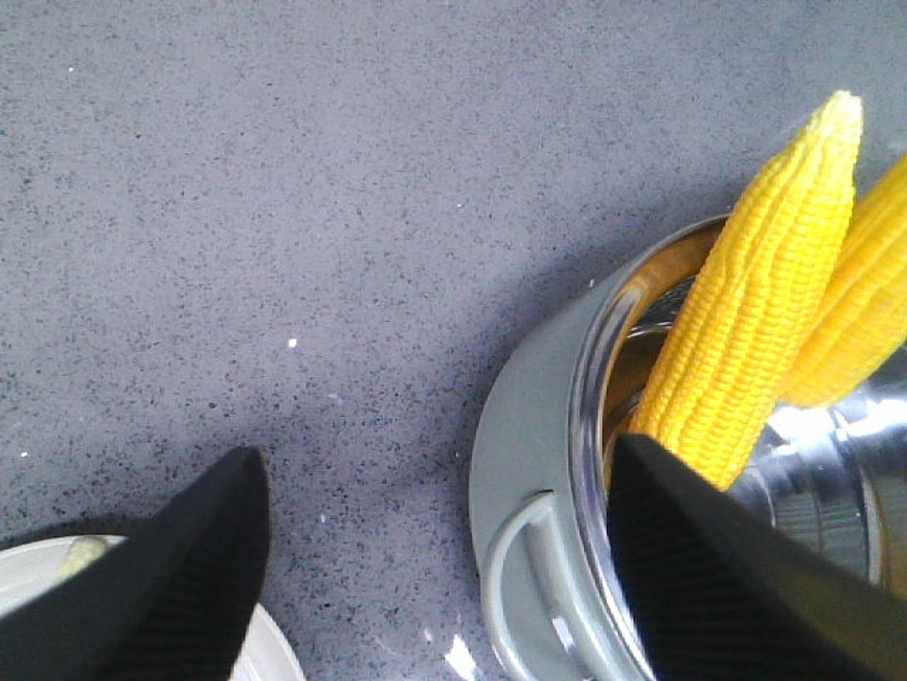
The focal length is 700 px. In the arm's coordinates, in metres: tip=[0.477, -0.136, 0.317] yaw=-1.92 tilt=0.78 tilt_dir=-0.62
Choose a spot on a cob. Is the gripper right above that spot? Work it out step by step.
Cob: pixel (731, 346)
Where the gripper would land: (295, 549)
Error right in the image: about 0.150 m
Error up in the image: about 0.073 m
Image right, in the arm's axes = (cos(yaw), sin(yaw)) = (cos(-1.92), sin(-1.92)) = (-0.342, -0.940)
Image up, in the arm's axes = (-sin(yaw), cos(yaw)) = (0.940, -0.342)
Move = error right * image right + error up * image up = 0.150 * (-0.342, -0.940) + 0.073 * (0.940, -0.342) = (0.017, -0.166) m
Target = tip + move = (0.477, -0.136) + (0.017, -0.166) = (0.494, -0.302) m
Length of the move = sqrt(0.017^2 + (-0.166)^2) = 0.167 m
Lined up (within 0.02 m)? 0.167 >= 0.02, so no
